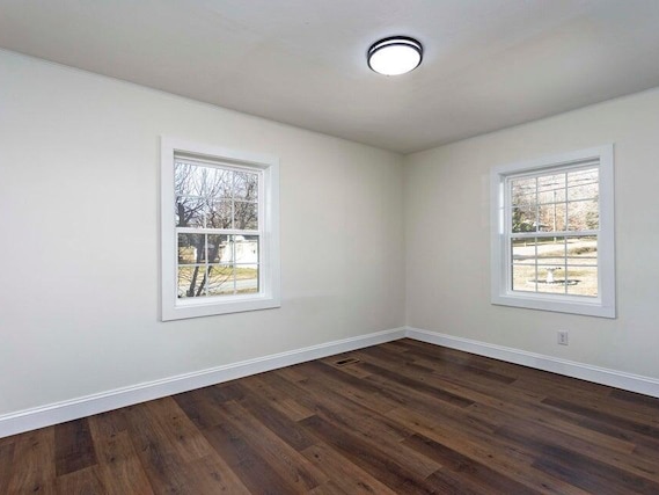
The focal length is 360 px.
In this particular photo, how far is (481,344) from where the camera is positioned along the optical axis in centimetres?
409

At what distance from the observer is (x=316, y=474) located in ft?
6.49

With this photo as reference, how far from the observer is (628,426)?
2.43 meters

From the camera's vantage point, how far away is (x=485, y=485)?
1.86 meters

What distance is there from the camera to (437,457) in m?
2.11

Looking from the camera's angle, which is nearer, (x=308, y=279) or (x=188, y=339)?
(x=188, y=339)

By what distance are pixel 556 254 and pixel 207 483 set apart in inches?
142

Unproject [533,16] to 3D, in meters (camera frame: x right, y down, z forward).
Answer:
(1.16, -1.31, 2.02)

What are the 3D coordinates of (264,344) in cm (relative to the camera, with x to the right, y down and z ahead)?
(-65, 98, 367)

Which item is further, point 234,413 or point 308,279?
point 308,279

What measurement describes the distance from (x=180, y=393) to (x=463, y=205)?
357cm

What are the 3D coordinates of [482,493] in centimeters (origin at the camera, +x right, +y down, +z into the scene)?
(77, 123, 180)

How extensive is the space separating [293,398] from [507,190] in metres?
3.14

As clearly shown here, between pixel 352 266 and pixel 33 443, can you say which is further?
pixel 352 266

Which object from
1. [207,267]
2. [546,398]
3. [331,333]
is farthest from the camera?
[331,333]

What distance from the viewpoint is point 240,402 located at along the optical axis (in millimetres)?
2919

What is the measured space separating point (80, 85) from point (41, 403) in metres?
2.30

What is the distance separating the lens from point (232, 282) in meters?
3.61

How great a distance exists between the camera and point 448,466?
6.63 ft

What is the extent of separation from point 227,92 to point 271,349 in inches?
96.5

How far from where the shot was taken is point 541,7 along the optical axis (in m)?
1.94

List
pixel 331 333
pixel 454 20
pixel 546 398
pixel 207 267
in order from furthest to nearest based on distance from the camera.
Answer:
pixel 331 333 > pixel 207 267 > pixel 546 398 > pixel 454 20

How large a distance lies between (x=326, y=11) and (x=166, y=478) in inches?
106
